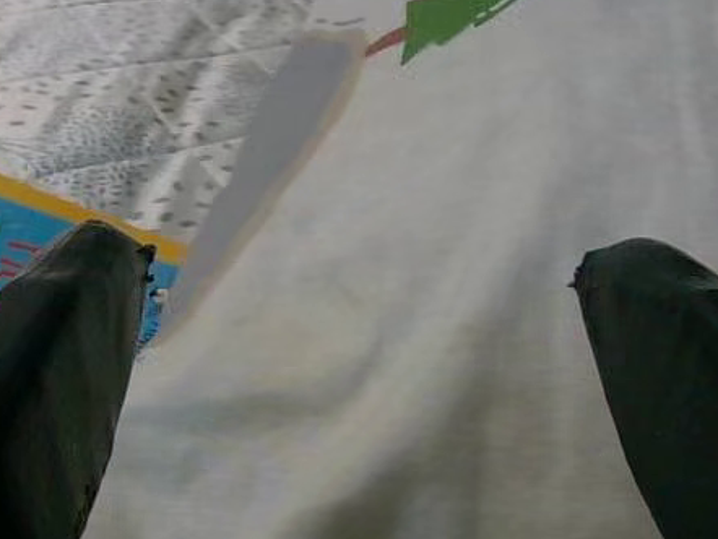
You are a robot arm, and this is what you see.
Prompt: Of the surface at [90, 267] and the surface at [593, 85], which is a longer way from the camera?
A) the surface at [90, 267]
B) the surface at [593, 85]
Response: B

Prompt: How far off is the surface at [106, 260] from whoever took this picture?
A) 5.2 cm
B) 8.4 cm
Response: B

Prompt: The surface at [522, 49] nearer to the lens than the surface at [96, 114]?
A) Yes
B) No
Response: A

Prompt: Need depth of the surface at [548, 52] from the camera.
A) 19.2 cm
B) 34.7 cm
Response: A

Prompt: How far away from the viewer does the surface at [80, 492] sit?
A) 2.3 cm
B) 7.6 cm
C) 4.2 cm
D) 13.7 cm
Response: B

Prompt: How far does the surface at [522, 49] sit from the surface at [593, 85]?
A) 1.4 cm
B) 0.7 cm
C) 2.8 cm
D) 0.3 cm
Response: C

Prompt: distance the surface at [96, 114] and the surface at [548, 52]
A) 28.8 cm
B) 98.2 cm
C) 53.2 cm
D) 181.3 cm
Response: A

